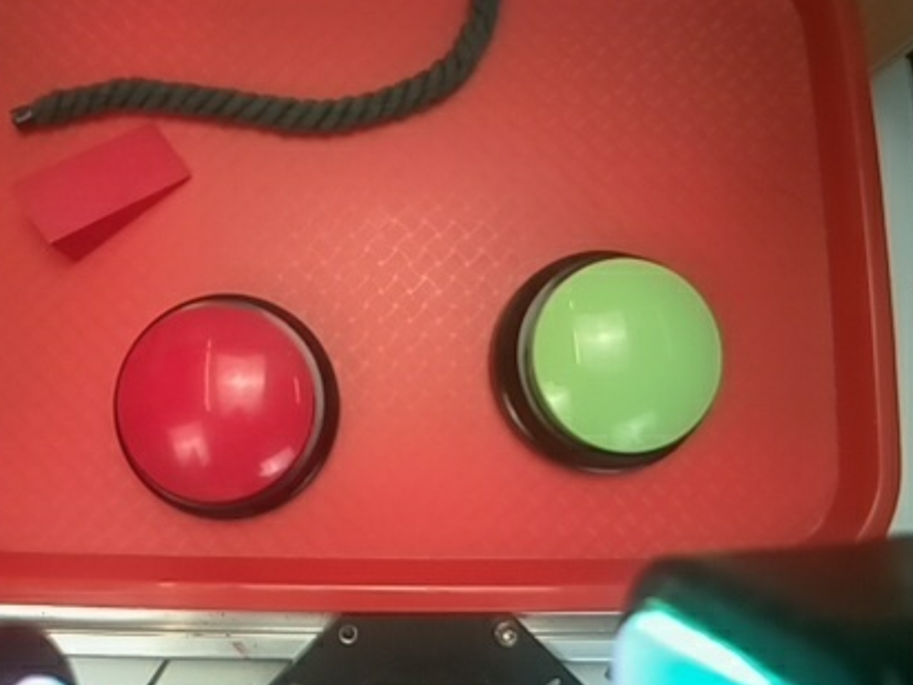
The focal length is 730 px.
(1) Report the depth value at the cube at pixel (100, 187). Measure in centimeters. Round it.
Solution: 29 centimeters from the camera.
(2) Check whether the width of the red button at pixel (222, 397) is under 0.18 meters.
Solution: Yes.
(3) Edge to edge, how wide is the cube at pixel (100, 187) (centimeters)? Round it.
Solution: 3 centimeters wide.
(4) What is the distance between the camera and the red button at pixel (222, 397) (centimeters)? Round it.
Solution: Roughly 27 centimeters from the viewpoint.
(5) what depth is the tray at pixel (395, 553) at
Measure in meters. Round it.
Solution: 0.29 meters from the camera.
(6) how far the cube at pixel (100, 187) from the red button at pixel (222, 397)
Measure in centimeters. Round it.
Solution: 11 centimeters or so.
